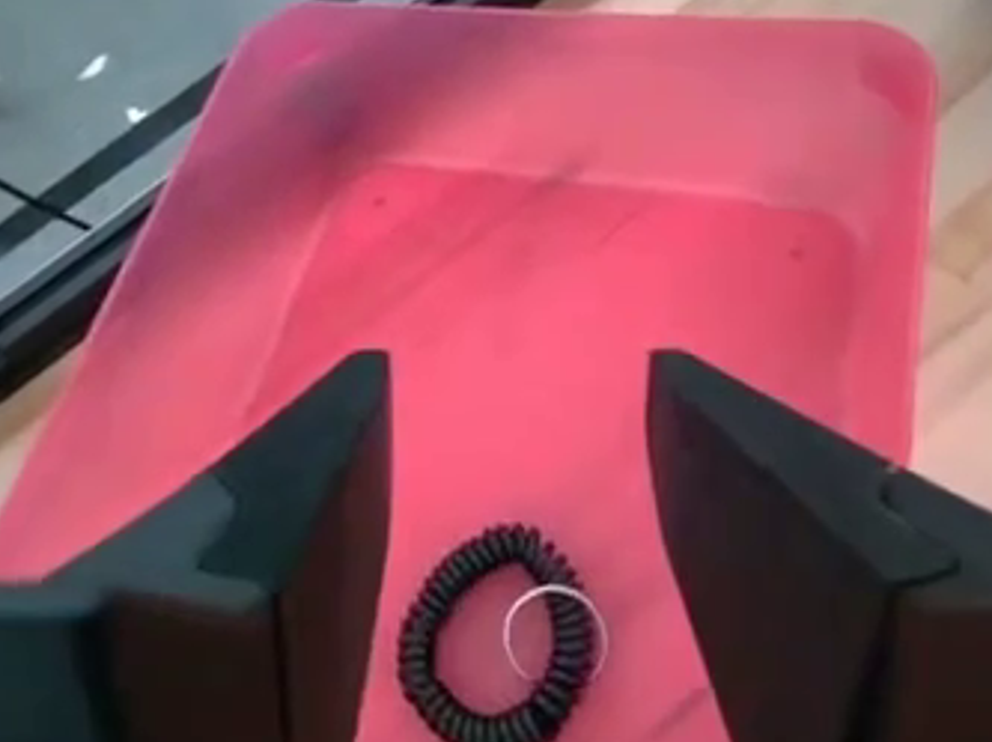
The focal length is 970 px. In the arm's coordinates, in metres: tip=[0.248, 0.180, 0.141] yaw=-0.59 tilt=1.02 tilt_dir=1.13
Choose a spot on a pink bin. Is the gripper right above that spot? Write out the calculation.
Pink bin: at (367, 254)
Spot straight below the gripper: (633, 694)
Offset right in the picture ≈ -0.068 m
Offset up in the picture ≈ 0.134 m
Picture right, in the arm's axes = (cos(yaw), sin(yaw)) = (cos(-0.59), sin(-0.59)) = (0.831, -0.556)
Picture up, in the arm's axes = (-sin(yaw), cos(yaw)) = (0.556, 0.831)
Move = offset right · picture right + offset up · picture up = -0.068 · (0.831, -0.556) + 0.134 · (0.556, 0.831) = (0.018, 0.149) m
Target = tip + move = (0.248, 0.180) + (0.018, 0.149) = (0.266, 0.329) m
Distance to move = √(0.018² + 0.149²) = 0.150 m
Lined up (within 0.02 m)? 0.150 ≥ 0.02, so no
